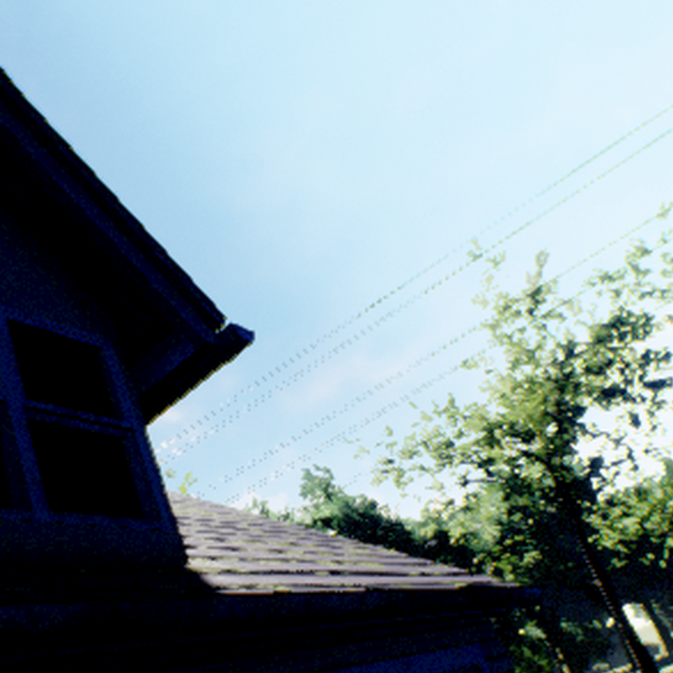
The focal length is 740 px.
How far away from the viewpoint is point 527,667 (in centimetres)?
6801

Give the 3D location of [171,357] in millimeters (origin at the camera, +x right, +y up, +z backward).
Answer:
(-1207, -164, -5245)

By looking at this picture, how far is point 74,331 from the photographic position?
4.80m

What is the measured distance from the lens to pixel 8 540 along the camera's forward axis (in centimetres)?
332

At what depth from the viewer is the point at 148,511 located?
4.38 metres

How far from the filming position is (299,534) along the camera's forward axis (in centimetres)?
805

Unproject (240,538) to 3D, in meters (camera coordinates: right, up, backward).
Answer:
(-0.87, -1.82, -6.33)

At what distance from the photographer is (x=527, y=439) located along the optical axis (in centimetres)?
4299

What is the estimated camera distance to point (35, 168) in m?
4.73

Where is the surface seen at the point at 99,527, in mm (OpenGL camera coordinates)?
(-1335, -1070, -3890)

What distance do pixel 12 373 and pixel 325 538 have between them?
193 inches

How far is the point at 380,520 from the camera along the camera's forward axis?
5964cm

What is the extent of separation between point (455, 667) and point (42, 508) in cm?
395

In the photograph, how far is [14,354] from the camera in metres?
4.19
